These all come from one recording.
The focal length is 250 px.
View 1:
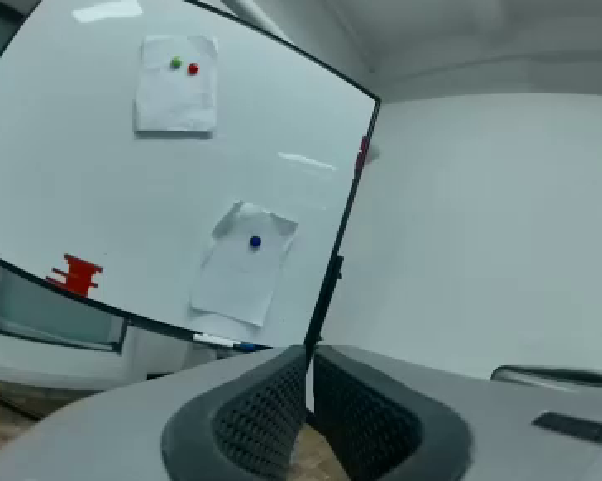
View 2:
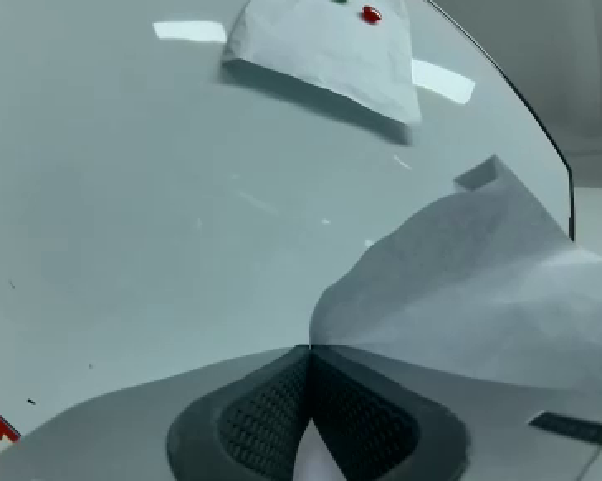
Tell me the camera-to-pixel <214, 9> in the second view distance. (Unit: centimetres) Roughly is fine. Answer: It's 19 centimetres away.
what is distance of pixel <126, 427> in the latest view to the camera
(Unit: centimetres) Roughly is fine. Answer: 13 centimetres or so.
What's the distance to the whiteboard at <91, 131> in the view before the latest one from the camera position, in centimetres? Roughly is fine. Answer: Depth: 48 centimetres.
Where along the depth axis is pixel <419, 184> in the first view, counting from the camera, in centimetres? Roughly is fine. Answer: Around 150 centimetres.
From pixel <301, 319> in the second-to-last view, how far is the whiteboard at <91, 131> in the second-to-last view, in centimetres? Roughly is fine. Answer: They're about 75 centimetres apart.
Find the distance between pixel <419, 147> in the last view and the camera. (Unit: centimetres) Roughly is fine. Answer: 24 centimetres or so.
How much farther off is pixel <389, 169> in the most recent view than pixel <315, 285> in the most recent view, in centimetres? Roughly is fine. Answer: About 4 centimetres.
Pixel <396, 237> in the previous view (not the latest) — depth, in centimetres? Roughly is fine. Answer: 151 centimetres or so.
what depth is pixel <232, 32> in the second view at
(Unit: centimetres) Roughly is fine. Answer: That's 19 centimetres.
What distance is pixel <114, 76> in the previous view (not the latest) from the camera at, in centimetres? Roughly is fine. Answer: Approximately 48 centimetres.
